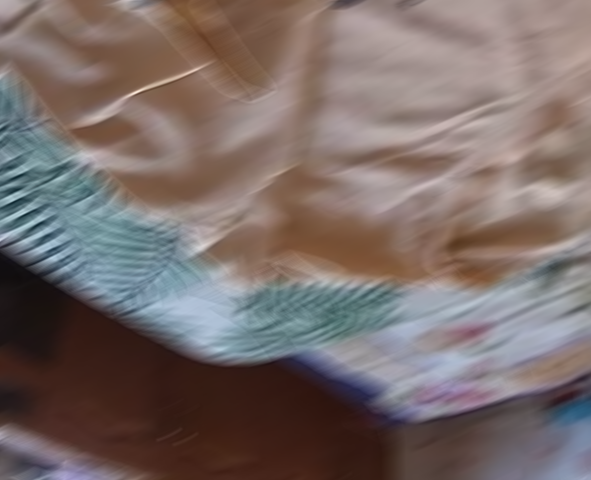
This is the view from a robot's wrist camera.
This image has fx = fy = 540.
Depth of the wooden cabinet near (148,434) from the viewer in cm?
131.5
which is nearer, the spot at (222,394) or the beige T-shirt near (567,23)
beige T-shirt near (567,23)
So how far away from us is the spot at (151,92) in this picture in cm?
20.8
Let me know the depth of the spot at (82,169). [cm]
26.6
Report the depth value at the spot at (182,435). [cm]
140.0
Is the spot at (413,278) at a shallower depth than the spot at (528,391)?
yes
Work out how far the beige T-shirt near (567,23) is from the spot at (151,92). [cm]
17.0
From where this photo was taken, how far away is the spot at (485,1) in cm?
17.4
